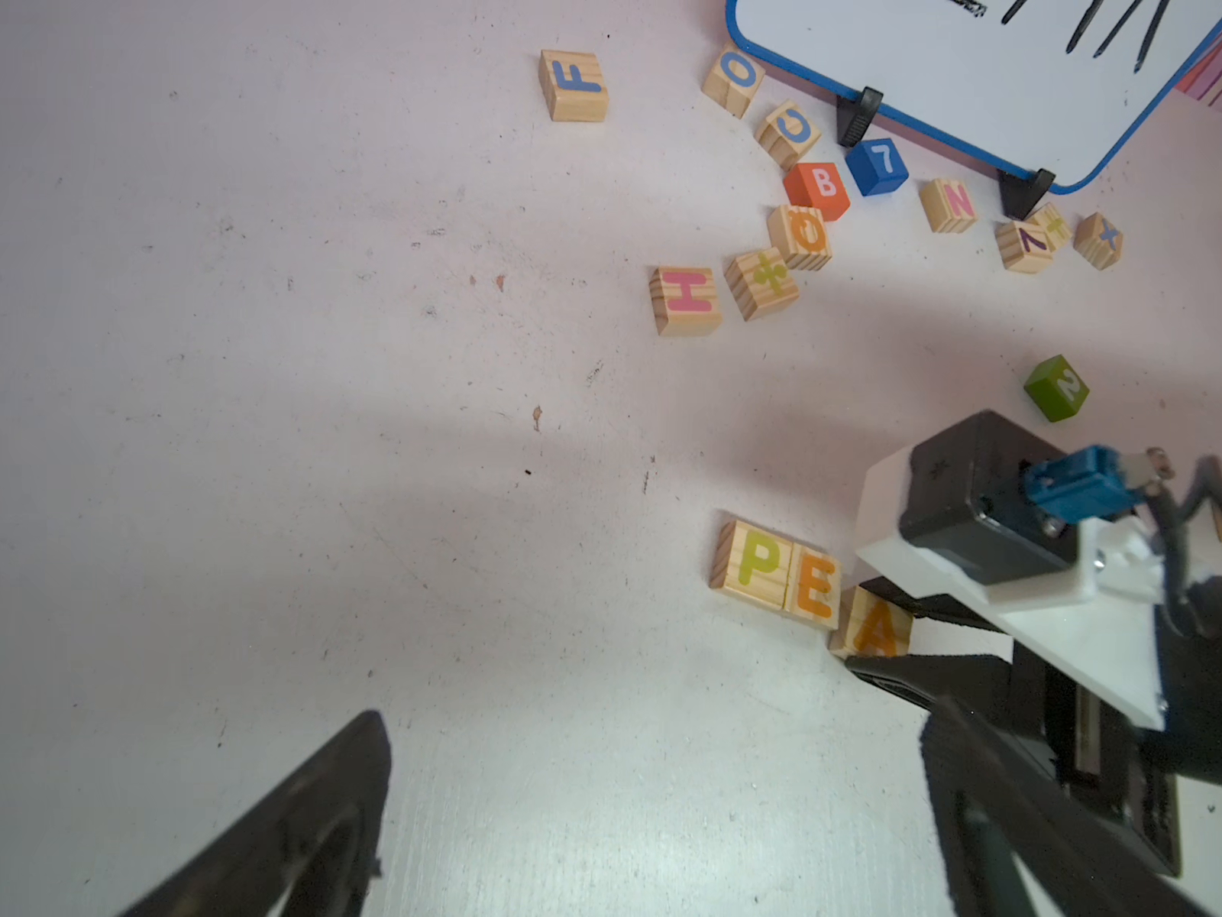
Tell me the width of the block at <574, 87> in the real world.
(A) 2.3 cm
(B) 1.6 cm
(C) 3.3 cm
(C) 3.3 cm
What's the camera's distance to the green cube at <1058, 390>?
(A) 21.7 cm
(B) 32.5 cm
(B) 32.5 cm
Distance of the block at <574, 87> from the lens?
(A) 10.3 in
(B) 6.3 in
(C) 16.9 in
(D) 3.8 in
(A) 10.3 in
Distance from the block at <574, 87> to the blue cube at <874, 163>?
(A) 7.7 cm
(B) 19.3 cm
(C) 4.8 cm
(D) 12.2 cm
(B) 19.3 cm
